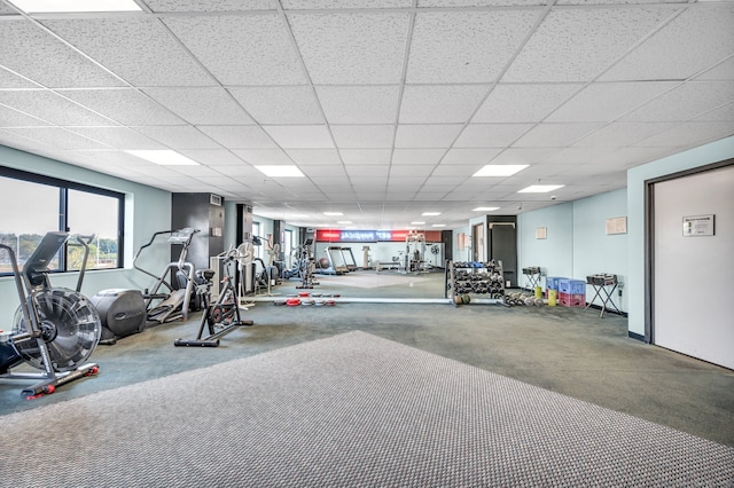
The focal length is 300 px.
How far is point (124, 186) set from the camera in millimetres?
5258

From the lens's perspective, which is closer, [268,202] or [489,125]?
[489,125]

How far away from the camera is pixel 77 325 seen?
276cm

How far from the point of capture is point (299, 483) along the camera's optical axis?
155cm

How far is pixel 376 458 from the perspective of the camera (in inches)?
68.2

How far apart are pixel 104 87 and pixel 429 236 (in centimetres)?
1819

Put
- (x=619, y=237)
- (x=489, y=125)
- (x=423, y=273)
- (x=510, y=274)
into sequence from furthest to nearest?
1. (x=423, y=273)
2. (x=510, y=274)
3. (x=619, y=237)
4. (x=489, y=125)

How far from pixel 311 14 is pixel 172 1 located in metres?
0.65

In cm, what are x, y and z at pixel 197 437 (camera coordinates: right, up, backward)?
(-109, -125, -193)

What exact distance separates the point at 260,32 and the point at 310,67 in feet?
1.26

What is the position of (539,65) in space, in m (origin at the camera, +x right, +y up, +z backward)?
(1.12, 1.16, -1.94)

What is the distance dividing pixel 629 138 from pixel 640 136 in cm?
9

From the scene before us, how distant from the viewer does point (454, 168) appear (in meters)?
4.50

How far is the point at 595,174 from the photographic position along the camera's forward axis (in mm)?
4746

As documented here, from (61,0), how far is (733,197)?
551 cm

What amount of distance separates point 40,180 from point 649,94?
683 cm

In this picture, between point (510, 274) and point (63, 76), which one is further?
point (510, 274)

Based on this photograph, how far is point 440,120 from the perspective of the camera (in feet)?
9.20

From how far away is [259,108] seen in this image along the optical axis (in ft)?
8.46

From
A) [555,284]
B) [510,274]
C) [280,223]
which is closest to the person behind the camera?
[555,284]

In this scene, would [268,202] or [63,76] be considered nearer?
[63,76]

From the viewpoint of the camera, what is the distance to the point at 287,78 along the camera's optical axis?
6.93 feet

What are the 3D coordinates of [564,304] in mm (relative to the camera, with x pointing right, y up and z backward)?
(4428, -1348, -6691)
